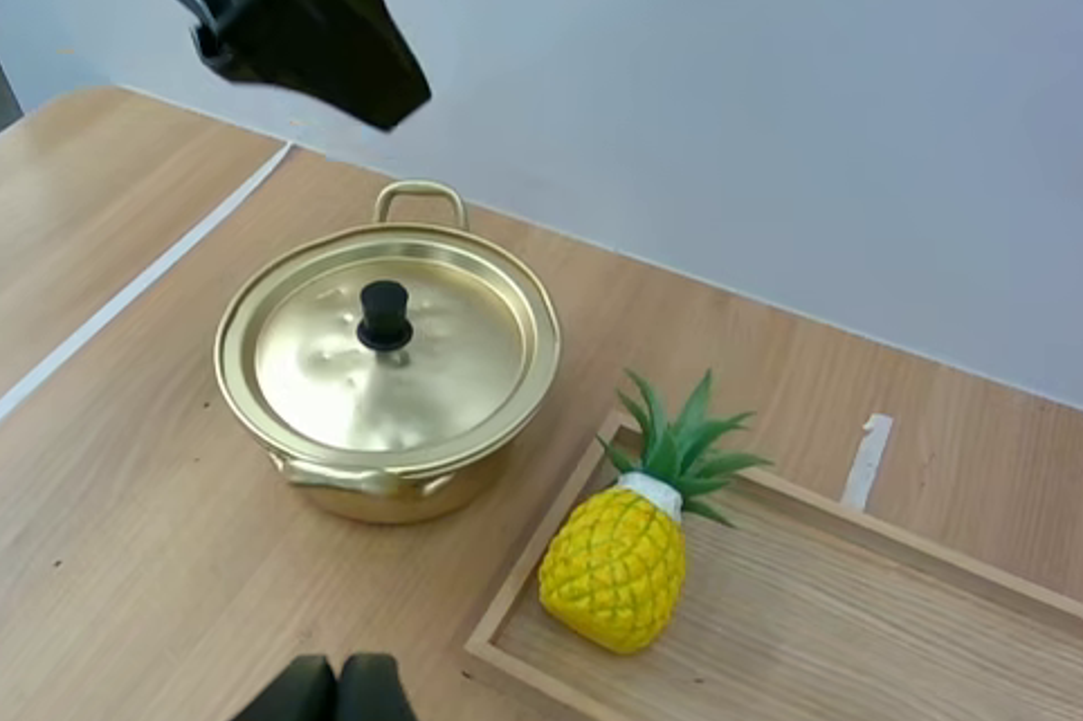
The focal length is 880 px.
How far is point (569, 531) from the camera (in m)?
0.380
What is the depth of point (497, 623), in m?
0.391
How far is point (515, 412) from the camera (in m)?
0.400
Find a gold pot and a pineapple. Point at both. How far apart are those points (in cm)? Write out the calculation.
Gold pot: pixel (385, 353), depth ≈ 42.0 cm
Pineapple: pixel (610, 573), depth ≈ 36.0 cm
Gap across the image ≈ 13.7 cm
Depth gap = 42.0 − 36.0 = 6.0 cm
Straight-line distance = √(gap across the image² + depth gap²) = √(13.7² + 6.0²) = 15.0 cm
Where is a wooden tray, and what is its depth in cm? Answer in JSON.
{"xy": [924, 719], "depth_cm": 37.5}
